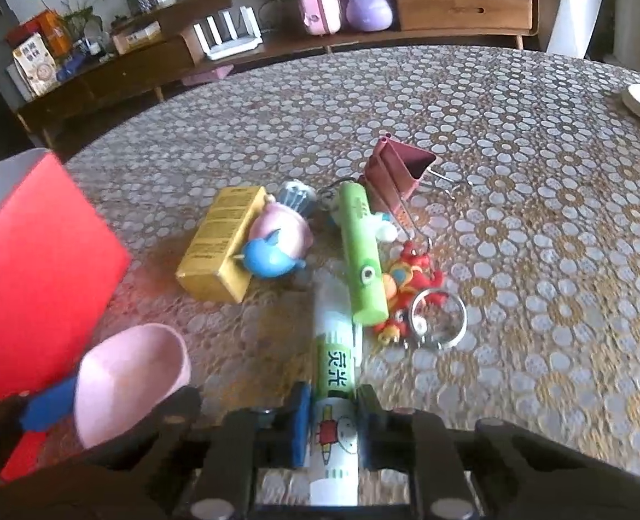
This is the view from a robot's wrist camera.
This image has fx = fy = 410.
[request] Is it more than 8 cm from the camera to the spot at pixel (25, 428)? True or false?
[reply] true
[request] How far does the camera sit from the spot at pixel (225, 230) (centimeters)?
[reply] 23.0 cm
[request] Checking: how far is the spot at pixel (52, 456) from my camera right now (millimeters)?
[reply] 190 mm
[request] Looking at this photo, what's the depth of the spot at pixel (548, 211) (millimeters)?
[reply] 225 mm
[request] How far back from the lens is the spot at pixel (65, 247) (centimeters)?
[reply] 22.3 cm
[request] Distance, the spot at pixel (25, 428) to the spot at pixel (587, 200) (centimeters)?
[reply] 34.9 cm
